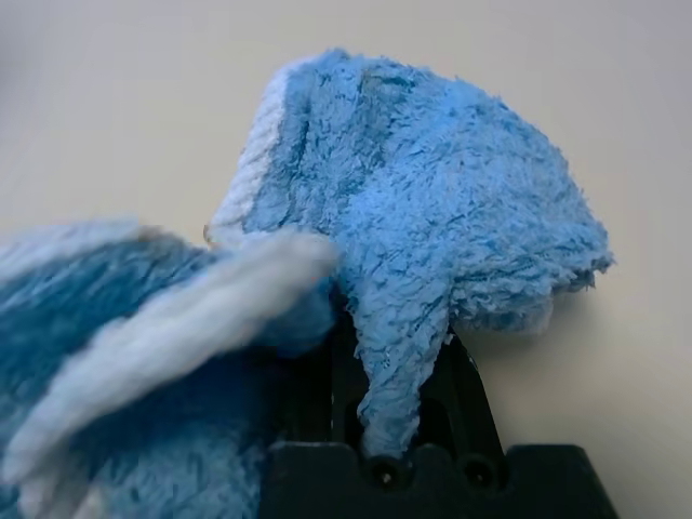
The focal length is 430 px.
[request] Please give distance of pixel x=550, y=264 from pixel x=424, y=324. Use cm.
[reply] 2.9
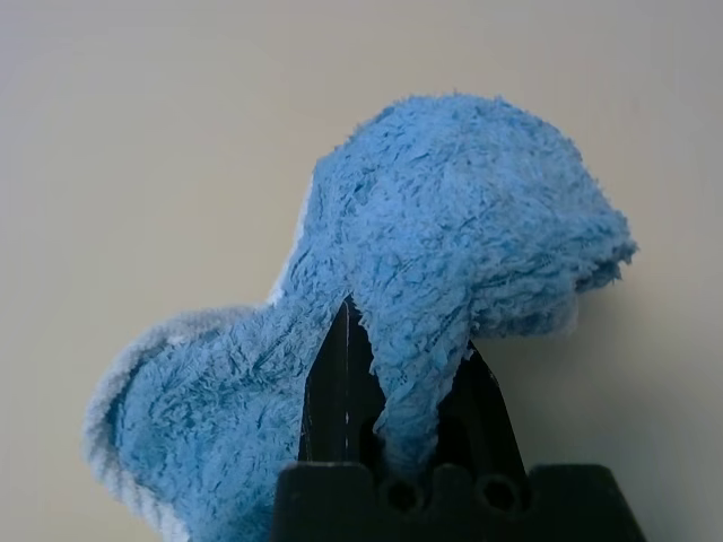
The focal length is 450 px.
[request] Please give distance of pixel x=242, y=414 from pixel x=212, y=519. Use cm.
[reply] 2.3
